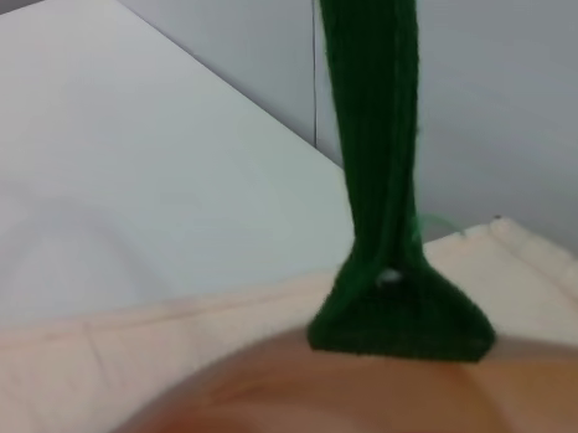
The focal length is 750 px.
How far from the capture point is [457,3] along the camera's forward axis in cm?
34.7

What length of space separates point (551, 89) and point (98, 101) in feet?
1.112

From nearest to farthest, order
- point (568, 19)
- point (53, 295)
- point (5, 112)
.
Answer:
point (568, 19)
point (53, 295)
point (5, 112)

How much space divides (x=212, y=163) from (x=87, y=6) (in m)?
0.263

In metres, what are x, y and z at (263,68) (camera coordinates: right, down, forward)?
(-0.017, -0.101, 0.512)

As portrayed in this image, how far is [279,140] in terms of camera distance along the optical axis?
0.505 m

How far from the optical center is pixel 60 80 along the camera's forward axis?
1.883ft

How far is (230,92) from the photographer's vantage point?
1.808 ft

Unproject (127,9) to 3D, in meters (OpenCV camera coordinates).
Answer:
(-0.142, -0.182, 0.654)

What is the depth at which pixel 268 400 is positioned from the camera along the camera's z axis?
339 mm

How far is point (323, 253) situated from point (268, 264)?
3.2 cm

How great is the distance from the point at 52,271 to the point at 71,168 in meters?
0.094

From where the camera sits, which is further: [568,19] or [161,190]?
[161,190]

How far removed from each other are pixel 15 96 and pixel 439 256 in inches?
13.64

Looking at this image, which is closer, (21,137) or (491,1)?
(491,1)

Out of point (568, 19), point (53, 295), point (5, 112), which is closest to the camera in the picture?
point (568, 19)

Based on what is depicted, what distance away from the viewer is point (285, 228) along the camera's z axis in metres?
0.441

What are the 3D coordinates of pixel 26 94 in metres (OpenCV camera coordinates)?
(-0.196, -0.091, 0.560)

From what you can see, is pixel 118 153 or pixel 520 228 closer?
pixel 520 228

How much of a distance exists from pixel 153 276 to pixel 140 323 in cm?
4.1

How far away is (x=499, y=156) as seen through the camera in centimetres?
37.2

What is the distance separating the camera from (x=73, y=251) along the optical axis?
17.14 inches

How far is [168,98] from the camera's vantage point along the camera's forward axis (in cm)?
54.8
